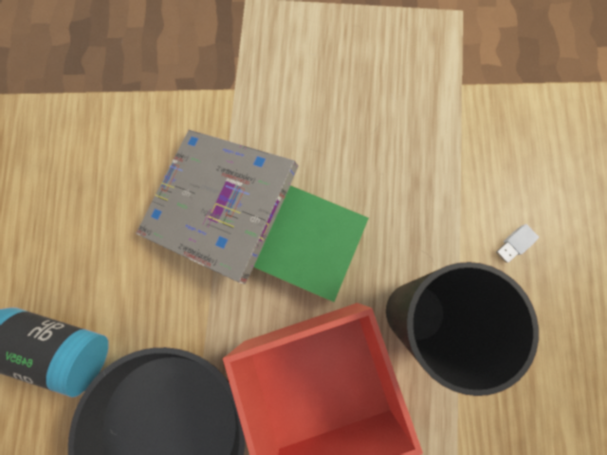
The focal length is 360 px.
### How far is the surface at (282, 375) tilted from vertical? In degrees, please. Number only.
90

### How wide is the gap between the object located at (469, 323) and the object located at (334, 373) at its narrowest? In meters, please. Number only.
0.011

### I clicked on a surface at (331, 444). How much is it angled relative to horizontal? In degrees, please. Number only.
90

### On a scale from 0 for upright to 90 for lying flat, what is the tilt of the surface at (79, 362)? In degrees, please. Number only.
1

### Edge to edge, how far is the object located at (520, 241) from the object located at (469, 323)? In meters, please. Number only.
0.060

